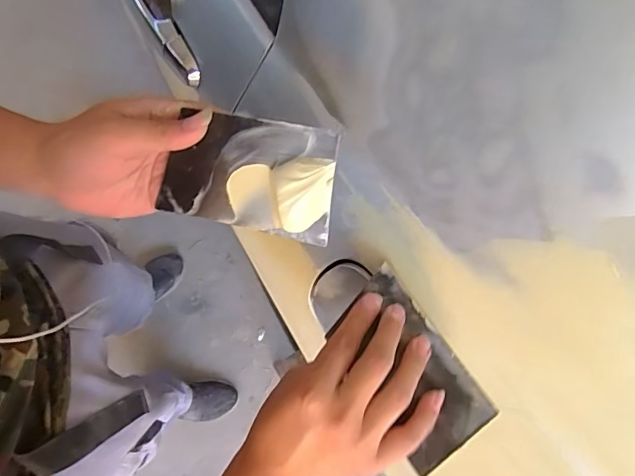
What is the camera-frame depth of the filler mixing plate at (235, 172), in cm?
30.8
